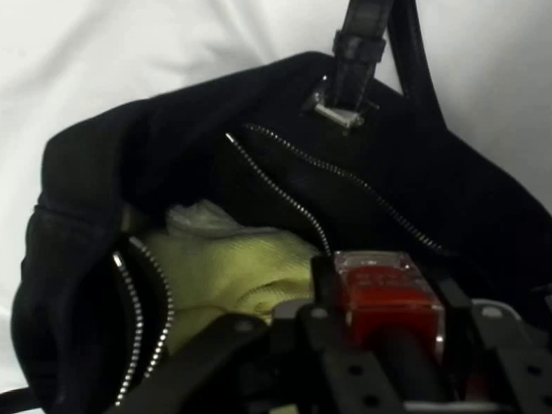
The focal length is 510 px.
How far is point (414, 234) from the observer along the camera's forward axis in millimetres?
228

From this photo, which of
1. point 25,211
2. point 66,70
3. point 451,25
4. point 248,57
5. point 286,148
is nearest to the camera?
point 286,148

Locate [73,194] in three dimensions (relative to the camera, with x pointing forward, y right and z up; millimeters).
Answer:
(160, -63, 4)

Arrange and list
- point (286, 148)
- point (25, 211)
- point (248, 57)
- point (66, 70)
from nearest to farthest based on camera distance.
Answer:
1. point (286, 148)
2. point (248, 57)
3. point (66, 70)
4. point (25, 211)

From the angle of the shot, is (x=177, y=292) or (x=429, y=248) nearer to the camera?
(x=429, y=248)

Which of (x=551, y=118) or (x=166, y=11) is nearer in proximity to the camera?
(x=551, y=118)

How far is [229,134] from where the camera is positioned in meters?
0.215

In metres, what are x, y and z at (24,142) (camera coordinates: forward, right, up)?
(0.315, -0.153, 0.039)

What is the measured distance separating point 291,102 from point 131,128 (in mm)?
68

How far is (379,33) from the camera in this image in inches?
7.38

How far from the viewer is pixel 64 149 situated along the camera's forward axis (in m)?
0.167

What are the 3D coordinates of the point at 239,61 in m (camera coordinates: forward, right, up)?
(0.278, -0.019, 0.078)

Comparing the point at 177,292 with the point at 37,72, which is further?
the point at 37,72

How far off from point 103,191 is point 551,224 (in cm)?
16.9

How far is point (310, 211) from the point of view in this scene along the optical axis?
0.762 feet

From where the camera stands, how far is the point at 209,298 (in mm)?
262

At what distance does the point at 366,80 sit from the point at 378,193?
5.3cm

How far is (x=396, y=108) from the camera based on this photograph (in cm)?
20.1

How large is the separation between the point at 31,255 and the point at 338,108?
0.399 feet

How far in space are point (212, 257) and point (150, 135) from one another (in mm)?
97

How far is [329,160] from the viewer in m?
0.221

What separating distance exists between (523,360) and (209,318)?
0.600 feet

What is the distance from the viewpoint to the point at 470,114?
0.866 feet
